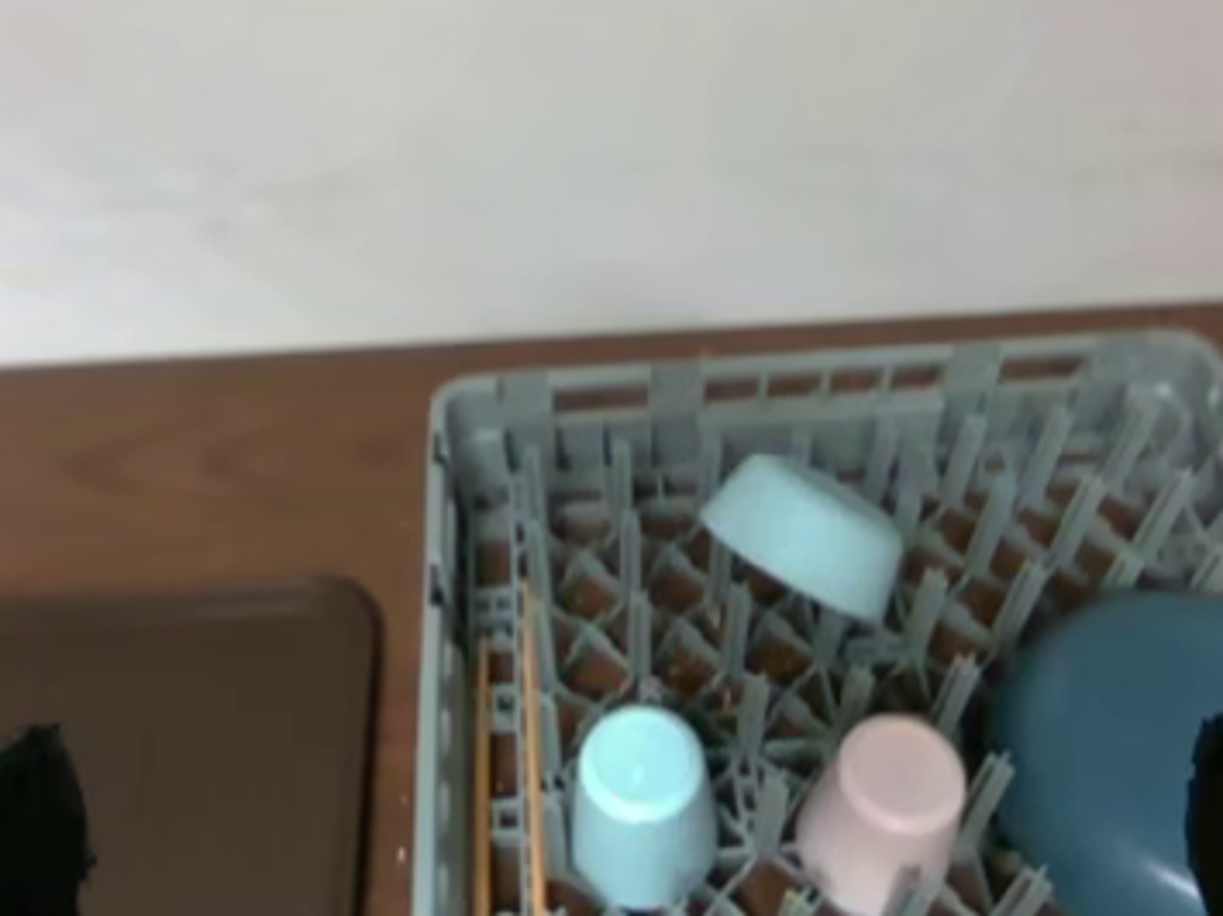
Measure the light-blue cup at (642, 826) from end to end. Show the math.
True span: about 9.8 cm
Edge pixels: (642, 707), (642, 907)
Apparent span = 907 - 707 = 200 px
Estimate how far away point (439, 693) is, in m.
0.547
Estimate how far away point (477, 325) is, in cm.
83.9
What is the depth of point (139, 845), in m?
0.591
